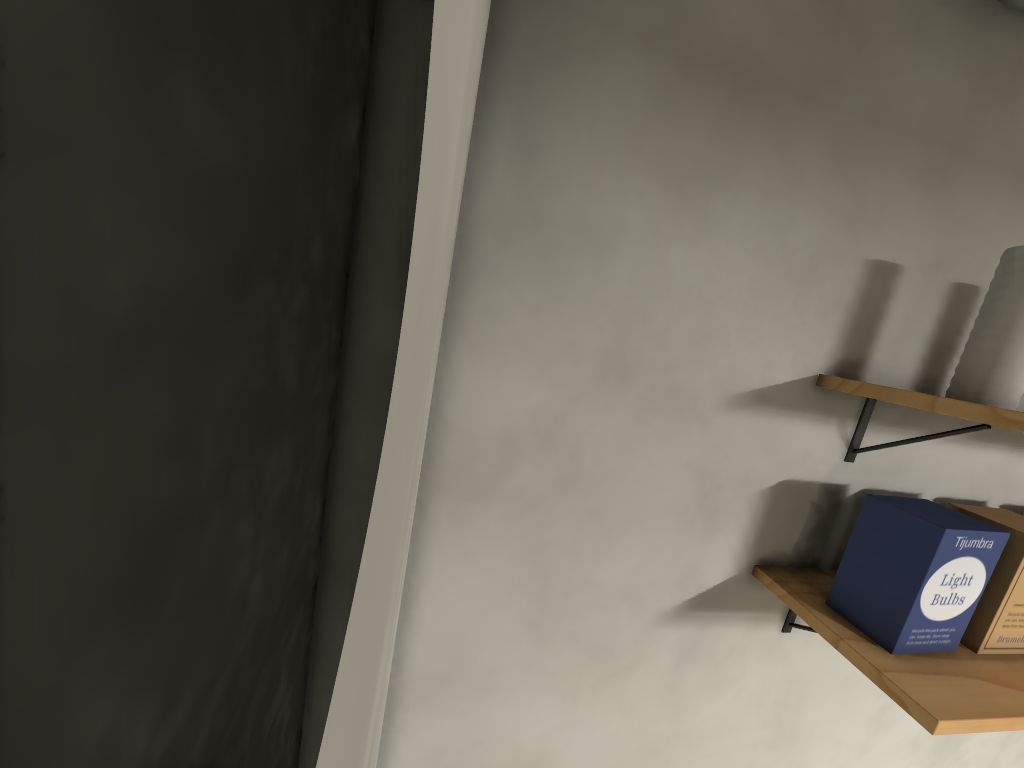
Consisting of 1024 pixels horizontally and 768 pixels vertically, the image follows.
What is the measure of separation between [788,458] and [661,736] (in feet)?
1.930

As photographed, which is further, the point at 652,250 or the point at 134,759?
the point at 652,250

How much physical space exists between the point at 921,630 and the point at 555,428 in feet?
1.846

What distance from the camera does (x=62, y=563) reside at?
136 mm

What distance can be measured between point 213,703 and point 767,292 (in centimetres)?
75.9

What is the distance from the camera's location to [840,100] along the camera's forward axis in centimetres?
51.3

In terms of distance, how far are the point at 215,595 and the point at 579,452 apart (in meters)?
0.433

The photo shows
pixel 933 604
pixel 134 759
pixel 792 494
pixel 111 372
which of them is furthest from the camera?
pixel 792 494

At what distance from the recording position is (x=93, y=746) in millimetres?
163

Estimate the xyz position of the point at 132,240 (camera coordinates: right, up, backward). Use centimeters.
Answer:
(-14.7, 5.6, -14.5)

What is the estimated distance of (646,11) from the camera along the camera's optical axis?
1.477 ft

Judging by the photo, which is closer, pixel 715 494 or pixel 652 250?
pixel 652 250

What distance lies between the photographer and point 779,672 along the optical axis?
2.412ft

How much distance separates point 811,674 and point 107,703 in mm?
1076

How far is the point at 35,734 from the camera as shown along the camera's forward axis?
13.5 cm

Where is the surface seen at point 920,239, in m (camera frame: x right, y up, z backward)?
(0.638, 0.226, -0.581)

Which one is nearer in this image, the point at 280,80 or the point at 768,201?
the point at 280,80

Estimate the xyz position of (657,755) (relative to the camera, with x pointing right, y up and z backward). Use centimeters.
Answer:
(28.4, -72.5, -72.7)

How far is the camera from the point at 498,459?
1.773 ft

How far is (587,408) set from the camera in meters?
0.547

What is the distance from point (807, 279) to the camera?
0.563 metres

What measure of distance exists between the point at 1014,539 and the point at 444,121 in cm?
89.1

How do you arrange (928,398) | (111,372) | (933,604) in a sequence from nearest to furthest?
(111,372) → (928,398) → (933,604)
